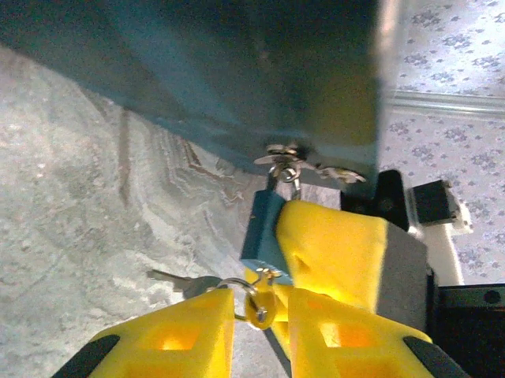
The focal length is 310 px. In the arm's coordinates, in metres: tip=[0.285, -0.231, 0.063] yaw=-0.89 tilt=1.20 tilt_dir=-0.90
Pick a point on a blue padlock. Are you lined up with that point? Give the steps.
Blue padlock: at (262, 253)
Going straight down, the gripper lands at: (128, 265)
Gap right in the picture ≈ 0.011 m
Gap up in the picture ≈ 0.010 m
Picture right, in the arm's axes = (cos(yaw), sin(yaw)) = (cos(-0.89), sin(-0.89)) = (0.629, -0.777)
Picture up, in the arm's axes = (-sin(yaw), cos(yaw)) = (0.777, 0.629)
Move = gap right × picture right + gap up × picture up = 0.011 × (0.629, -0.777) + 0.010 × (0.777, 0.629) = (0.015, -0.002) m
Target = tip + move = (0.285, -0.231) + (0.015, -0.002) = (0.300, -0.233) m
Length of the move = √(0.015² + (-0.002)²) = 0.015 m
Lined up (within 0.02 m)? 0.015 < 0.02, so yes
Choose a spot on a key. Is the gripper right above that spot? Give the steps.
Key: at (179, 283)
Going straight down, the gripper lands at: (128, 265)
Gap right in the picture ≈ 0.024 m
Gap up in the picture ≈ -0.028 m
Picture right, in the arm's axes = (cos(yaw), sin(yaw)) = (cos(-0.89), sin(-0.89)) = (0.629, -0.777)
Picture up, in the arm's axes = (-sin(yaw), cos(yaw)) = (0.777, 0.629)
Move = gap right × picture right + gap up × picture up = 0.024 × (0.629, -0.777) + (-0.028) × (0.777, 0.629) = (-0.007, -0.036) m
Target = tip + move = (0.285, -0.231) + (-0.007, -0.036) = (0.278, -0.267) m
Length of the move = √((-0.007)² + (-0.036)²) = 0.037 m
Lined up (within 0.02 m)? 0.037 ≥ 0.02, so no
